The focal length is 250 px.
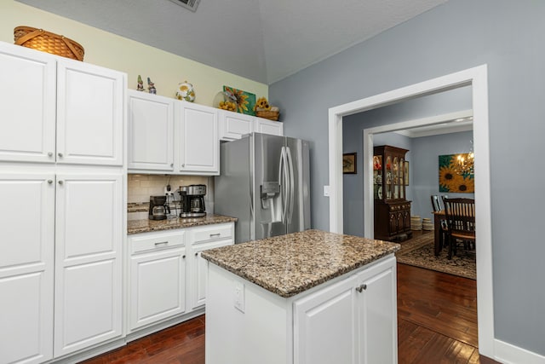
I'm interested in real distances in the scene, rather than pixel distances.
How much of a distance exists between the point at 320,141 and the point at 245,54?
1467 mm

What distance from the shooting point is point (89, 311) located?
1.82 metres

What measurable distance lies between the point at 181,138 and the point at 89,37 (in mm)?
1240

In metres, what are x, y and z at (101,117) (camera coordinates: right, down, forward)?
(-1.29, -0.49, 1.89)

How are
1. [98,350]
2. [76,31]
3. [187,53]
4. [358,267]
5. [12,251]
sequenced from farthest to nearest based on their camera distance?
[187,53], [76,31], [98,350], [12,251], [358,267]

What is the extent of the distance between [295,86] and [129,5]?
6.50 feet

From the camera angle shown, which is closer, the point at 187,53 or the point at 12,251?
the point at 12,251

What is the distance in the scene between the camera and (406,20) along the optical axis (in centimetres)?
230

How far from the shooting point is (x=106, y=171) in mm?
1917

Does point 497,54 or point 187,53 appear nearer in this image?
point 497,54

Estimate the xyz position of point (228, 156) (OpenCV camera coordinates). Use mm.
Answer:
(-497, -289, 2840)

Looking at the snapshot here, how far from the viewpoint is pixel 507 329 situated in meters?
1.78

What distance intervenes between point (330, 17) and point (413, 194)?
20.5ft

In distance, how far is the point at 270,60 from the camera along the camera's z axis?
3375 millimetres

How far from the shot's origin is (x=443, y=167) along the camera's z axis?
6.82 meters

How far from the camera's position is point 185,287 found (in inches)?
91.0

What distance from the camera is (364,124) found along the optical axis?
14.3ft

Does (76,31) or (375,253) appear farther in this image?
(76,31)

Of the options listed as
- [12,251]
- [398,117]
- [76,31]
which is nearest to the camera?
[12,251]

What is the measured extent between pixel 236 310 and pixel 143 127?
1.92 metres

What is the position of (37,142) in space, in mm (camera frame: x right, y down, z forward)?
(-1556, -260, 1663)

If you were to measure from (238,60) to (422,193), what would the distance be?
6.46 meters

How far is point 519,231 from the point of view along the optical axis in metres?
1.74
